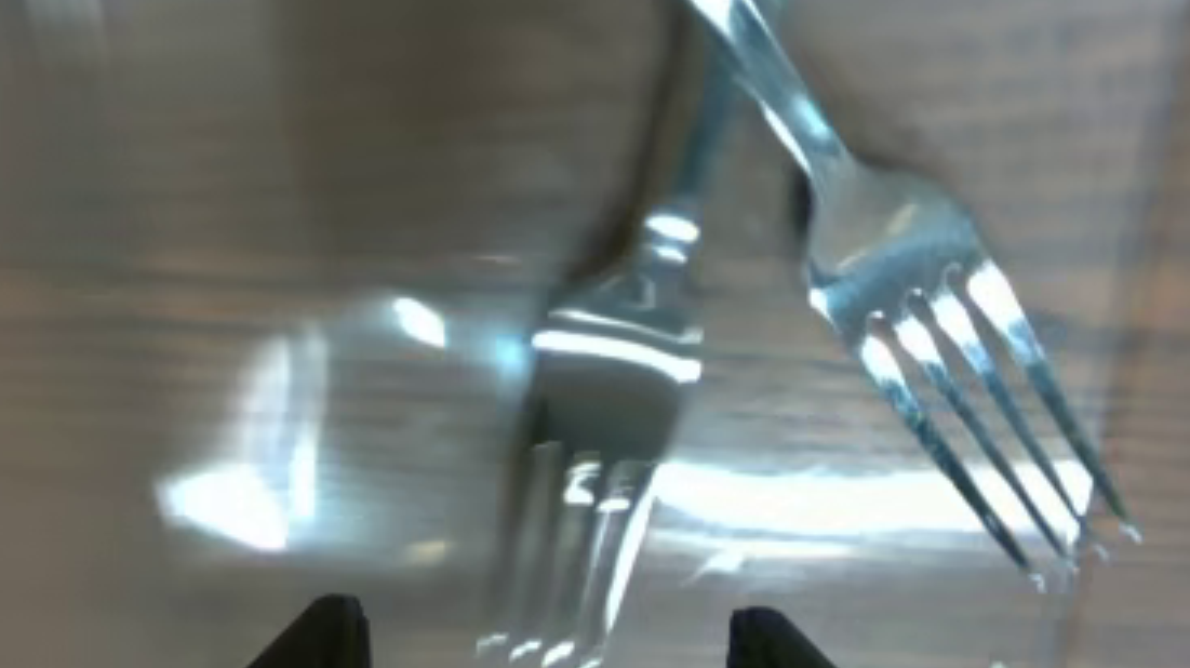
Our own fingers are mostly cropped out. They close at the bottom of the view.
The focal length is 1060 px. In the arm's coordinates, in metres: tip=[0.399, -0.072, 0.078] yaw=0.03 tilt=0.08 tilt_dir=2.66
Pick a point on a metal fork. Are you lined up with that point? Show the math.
Metal fork: pixel (617, 338)
Spot straight below the gripper: (580, 285)
Offset right in the picture ≈ 0.006 m
Offset up in the picture ≈ -0.009 m
Picture right, in the arm's axes = (cos(yaw), sin(yaw)) = (cos(0.03), sin(0.03)) = (1.000, 0.030)
Picture up, in the arm's axes = (-sin(yaw), cos(yaw)) = (-0.030, 1.000)
Move = offset right × picture right + offset up × picture up = 0.006 × (1.000, 0.030) + (-0.009) × (-0.030, 1.000) = (0.006, -0.009) m
Target = tip + move = (0.399, -0.072) + (0.006, -0.009) = (0.405, -0.081) m
Length of the move = √(0.006² + (-0.009)²) = 0.011 m
Lined up (within 0.02 m)? 0.011 < 0.02, so yes
